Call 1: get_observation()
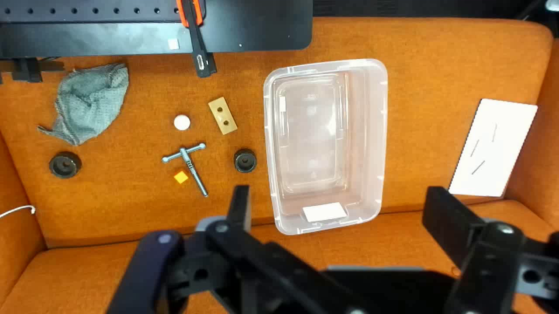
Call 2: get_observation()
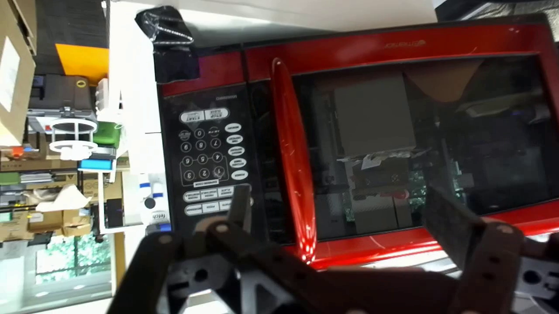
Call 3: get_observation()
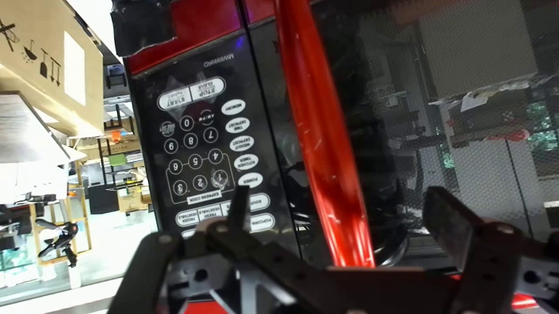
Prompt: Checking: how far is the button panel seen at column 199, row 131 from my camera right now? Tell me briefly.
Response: Estimated at 0.222 m.

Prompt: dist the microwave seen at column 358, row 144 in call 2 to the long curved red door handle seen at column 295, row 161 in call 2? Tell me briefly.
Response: About 0.092 m.

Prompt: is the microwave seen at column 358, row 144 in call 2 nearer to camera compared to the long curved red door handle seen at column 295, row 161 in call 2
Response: no

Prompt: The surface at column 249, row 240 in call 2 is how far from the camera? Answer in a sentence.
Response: The camera is 0.107 m from the surface at column 249, row 240 in call 2.

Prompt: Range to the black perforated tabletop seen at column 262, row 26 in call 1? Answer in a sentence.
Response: The depth is 0.546 m.

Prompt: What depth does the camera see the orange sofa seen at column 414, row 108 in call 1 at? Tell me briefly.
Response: Close to 0.820 m.

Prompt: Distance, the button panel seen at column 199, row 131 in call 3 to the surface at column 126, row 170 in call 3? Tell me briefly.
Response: Roughly 3.039 m in a straight line.

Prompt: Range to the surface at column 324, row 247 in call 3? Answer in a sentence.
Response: It's roughly 0.205 m from the lens.

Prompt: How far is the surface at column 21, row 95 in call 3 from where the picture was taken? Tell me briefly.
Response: 0.725 m or so.

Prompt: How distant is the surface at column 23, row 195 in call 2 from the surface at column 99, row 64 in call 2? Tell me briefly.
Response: About 1.364 m, straight-line.

